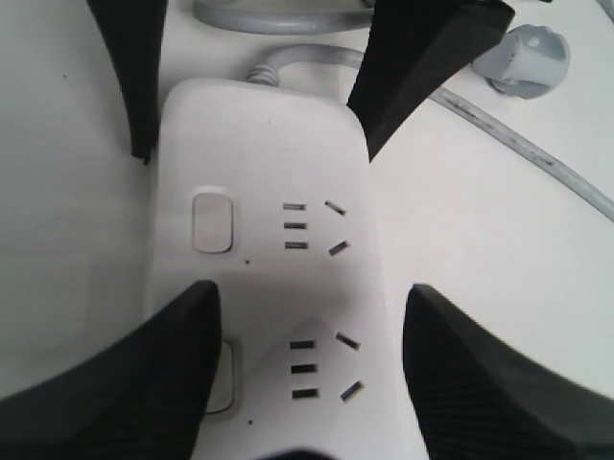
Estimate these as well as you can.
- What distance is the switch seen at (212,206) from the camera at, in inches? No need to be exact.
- 6 inches
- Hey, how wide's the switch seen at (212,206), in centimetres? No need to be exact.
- 1 centimetre
